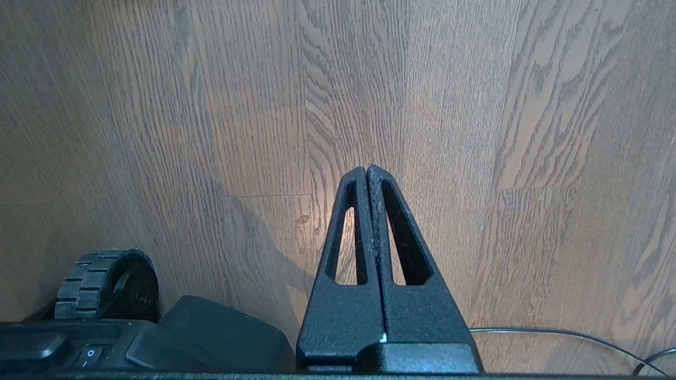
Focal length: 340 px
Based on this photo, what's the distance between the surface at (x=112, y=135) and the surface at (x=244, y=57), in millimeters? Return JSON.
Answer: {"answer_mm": 209}
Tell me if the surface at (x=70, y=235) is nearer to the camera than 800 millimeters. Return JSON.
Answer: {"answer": true}
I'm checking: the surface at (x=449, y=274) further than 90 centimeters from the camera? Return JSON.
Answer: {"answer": false}
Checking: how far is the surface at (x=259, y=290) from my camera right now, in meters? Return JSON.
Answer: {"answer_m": 0.545}
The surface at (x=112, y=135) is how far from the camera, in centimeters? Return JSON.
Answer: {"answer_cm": 44.5}
